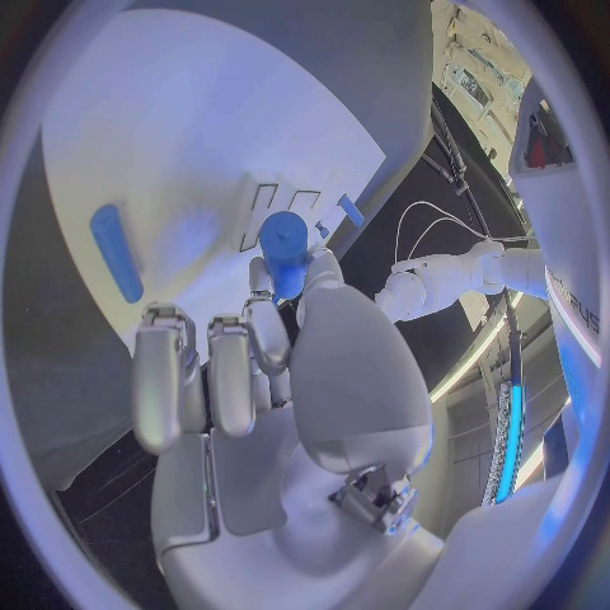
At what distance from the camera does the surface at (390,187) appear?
Around 47.8 centimetres
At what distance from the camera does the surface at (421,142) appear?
Around 34.1 centimetres
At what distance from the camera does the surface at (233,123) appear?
Around 6.7 centimetres
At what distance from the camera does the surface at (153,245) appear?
Around 7.9 centimetres
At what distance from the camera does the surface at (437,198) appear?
Around 51.0 centimetres
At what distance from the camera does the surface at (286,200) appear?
Around 12.7 centimetres
